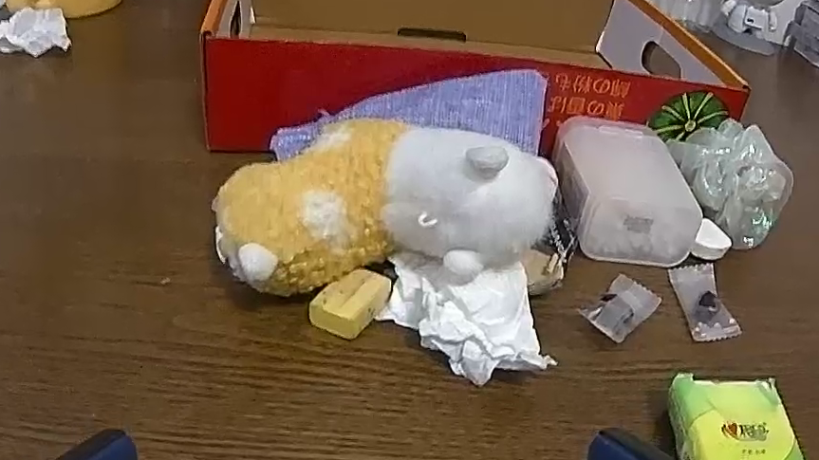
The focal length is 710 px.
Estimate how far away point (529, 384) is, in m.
0.28
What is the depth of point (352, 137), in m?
0.30
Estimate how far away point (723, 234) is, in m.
0.36
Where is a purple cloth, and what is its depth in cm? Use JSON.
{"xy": [461, 103], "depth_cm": 33.6}
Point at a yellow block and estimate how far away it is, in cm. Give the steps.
Position in the image: (347, 300)
Opposite edges: (322, 331), (380, 272)
Size in the image = sqrt((380 - 322)^2 + (331 - 272)^2) = 83 px
True size: about 3.5 cm
Depth = focal length * true size / size in the image = 710 * 3.5 / 83 = 29.9 cm
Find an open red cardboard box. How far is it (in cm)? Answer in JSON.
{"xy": [367, 91], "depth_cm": 38.0}
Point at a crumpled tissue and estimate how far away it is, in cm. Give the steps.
Position in the image: (476, 312)
Opposite edges: (378, 318), (532, 318)
Size in the image = 532 - 378 = 154 px
True size: about 6.4 cm
Depth = focal length * true size / size in the image = 710 * 6.4 / 154 = 29.5 cm
